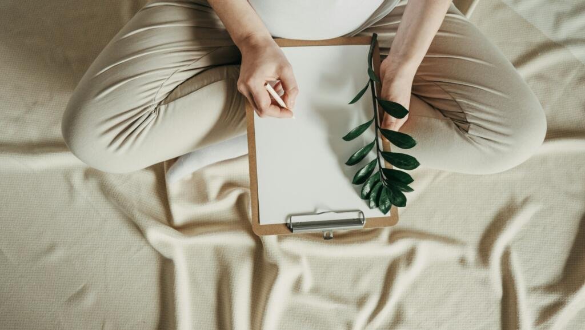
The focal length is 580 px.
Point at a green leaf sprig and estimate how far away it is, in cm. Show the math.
Pixel: (383, 179)
Edges: (372, 35), (388, 211)
Span in the image = sqrt((388 - 372)^2 + (211 - 35)^2) = 177 px
Real span ≈ 27.9 cm
Depth = focal length * real span / span in the image = 580 * 27.9 / 177 = 91.4 cm
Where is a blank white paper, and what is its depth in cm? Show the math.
Pixel: (315, 136)
Edges: (285, 221), (343, 45)
Span in the image = sqrt((343 - 285)^2 + (221 - 45)^2) = 185 px
Real span ≈ 30.3 cm
Depth = focal length * real span / span in the image = 580 * 30.3 / 185 = 95.0 cm
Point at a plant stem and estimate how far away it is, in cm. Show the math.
Pixel: (376, 131)
Edges: (371, 79), (385, 187)
Span in the image = sqrt((385 - 371)^2 + (187 - 79)^2) = 109 px
Real span ≈ 18.0 cm
Depth = focal length * real span / span in the image = 580 * 18.0 / 109 = 95.8 cm
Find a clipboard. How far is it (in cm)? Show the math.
Pixel: (327, 215)
Edges: (310, 231), (327, 40)
Span in the image = sqrt((327 - 310)^2 + (231 - 40)^2) = 192 px
Real span ≈ 30.7 cm
Depth = focal length * real span / span in the image = 580 * 30.7 / 192 = 92.7 cm
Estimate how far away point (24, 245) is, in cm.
117.4
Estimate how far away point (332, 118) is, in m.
0.957
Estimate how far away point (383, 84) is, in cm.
96.6
